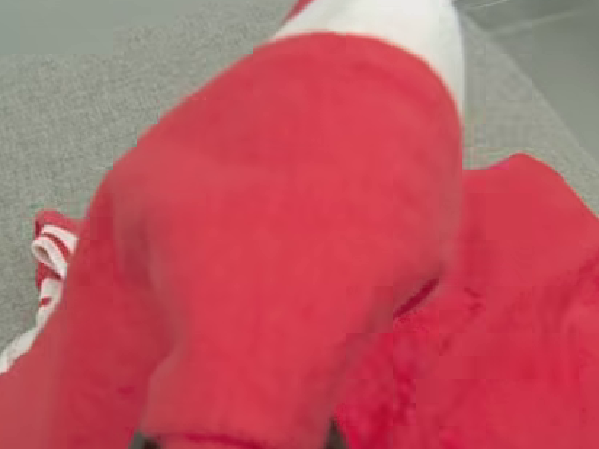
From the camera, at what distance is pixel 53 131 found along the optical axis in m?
0.311

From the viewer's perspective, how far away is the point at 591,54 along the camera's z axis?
97.5cm

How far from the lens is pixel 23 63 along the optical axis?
346mm

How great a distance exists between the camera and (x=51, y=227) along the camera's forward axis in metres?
0.239

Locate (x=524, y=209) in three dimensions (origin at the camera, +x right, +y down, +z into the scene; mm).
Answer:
(81, -4, 275)

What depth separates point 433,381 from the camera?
0.226m

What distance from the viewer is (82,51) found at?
1.151 feet

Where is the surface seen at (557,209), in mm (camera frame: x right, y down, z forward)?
(94, -5, 280)

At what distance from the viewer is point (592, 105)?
93.5 cm

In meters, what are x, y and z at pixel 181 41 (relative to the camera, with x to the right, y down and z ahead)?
(-0.059, -0.090, 0.360)

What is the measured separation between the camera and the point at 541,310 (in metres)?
0.251

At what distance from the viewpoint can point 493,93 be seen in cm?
35.2
